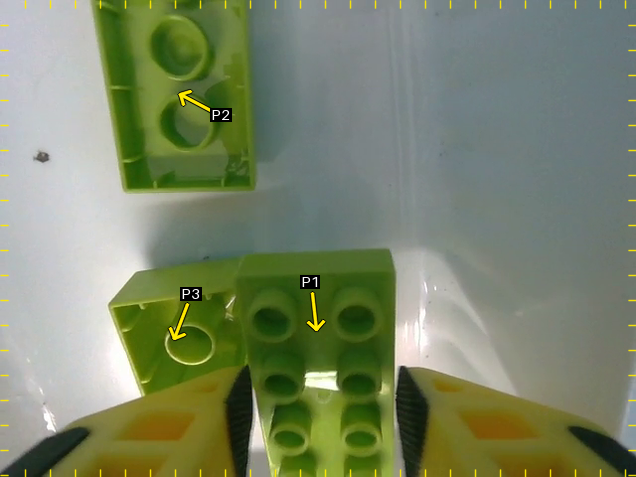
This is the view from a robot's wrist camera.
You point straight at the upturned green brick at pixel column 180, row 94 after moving 0.033 m to the left and 0.063 m up.
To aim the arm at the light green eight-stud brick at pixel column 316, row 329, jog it 0.002 m to the left and 0.018 m up.
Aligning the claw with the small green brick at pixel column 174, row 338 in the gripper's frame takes 0.039 m to the left and 0.005 m up.
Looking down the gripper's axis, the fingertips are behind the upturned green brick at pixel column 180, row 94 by 0.026 m.
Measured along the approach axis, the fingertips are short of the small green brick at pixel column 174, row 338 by 0.011 m.
